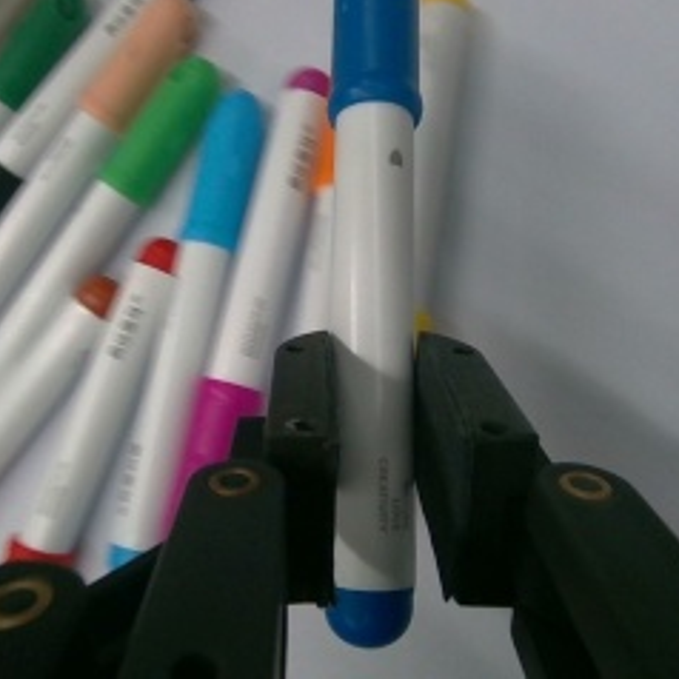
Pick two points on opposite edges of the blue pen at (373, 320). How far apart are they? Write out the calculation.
True span ~ 1.2 cm
Endpoints: (329, 320), (412, 320)
Apparent span = 412 - 329 = 83 px
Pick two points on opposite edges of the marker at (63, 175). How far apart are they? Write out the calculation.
True span ~ 1.6 cm
Endpoints: (43, 161), (82, 189)
Apparent span = sqrt((82 - 43)**2 + (189 - 161)**2) = 48 px
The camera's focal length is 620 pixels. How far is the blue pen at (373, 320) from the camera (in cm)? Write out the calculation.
Distance from the camera = focal length * true span / apparent span = 620 * 1.2 / 83 = 9.0 cm
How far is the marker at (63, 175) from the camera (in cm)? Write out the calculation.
Distance from the camera = focal length * true span / apparent span = 620 * 1.6 / 48 = 20.7 cm
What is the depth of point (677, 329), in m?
0.14
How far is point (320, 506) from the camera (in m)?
0.07
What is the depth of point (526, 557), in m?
0.07
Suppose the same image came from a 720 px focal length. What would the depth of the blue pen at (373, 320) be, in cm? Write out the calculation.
Distance from the camera = focal length * true span / apparent span = 720 * 1.2 / 83 = 10.4 cm
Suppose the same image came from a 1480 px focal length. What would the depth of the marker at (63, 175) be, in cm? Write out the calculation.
Distance from the camera = focal length * true span / apparent span = 1480 * 1.6 / 48 = 49.3 cm
